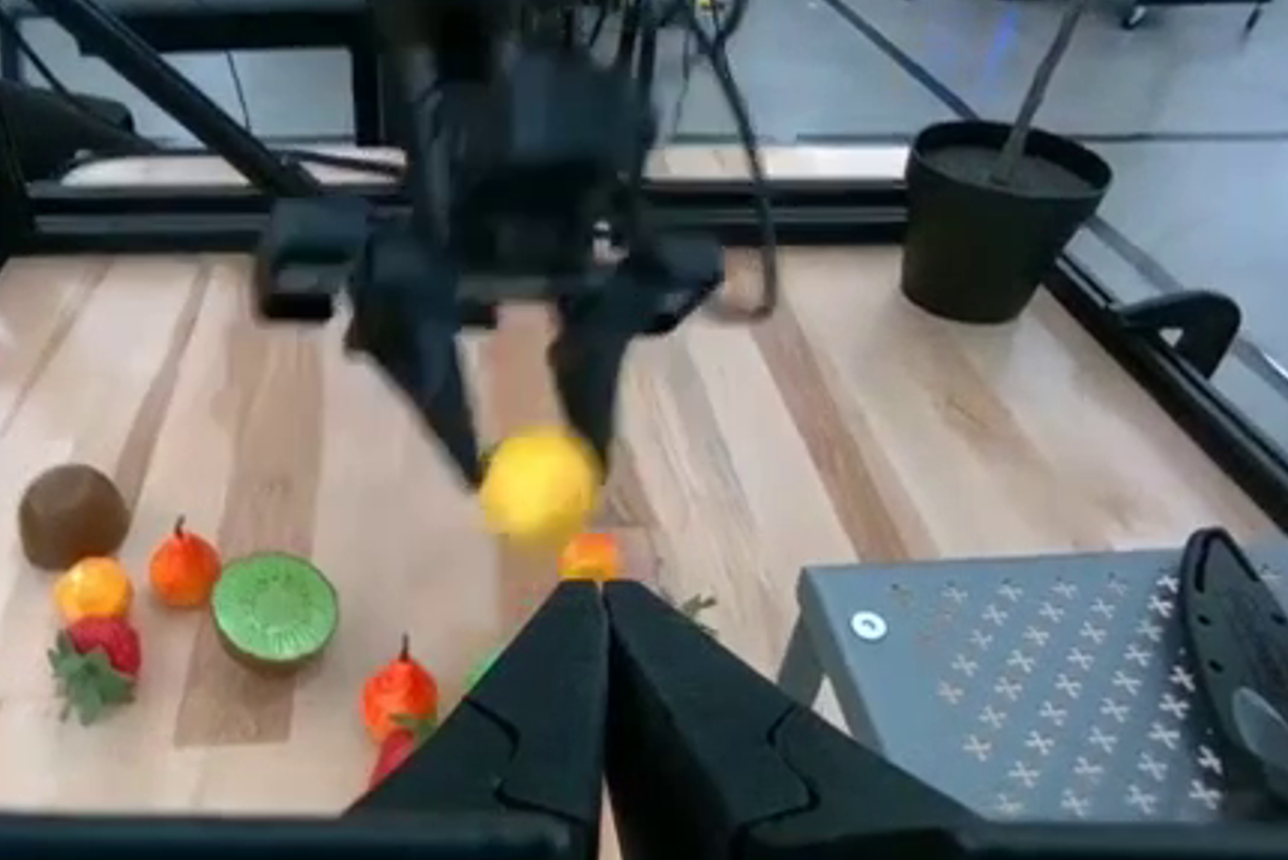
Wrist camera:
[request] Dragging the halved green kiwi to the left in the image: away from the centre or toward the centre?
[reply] away from the centre
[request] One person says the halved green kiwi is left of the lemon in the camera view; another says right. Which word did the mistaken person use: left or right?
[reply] right
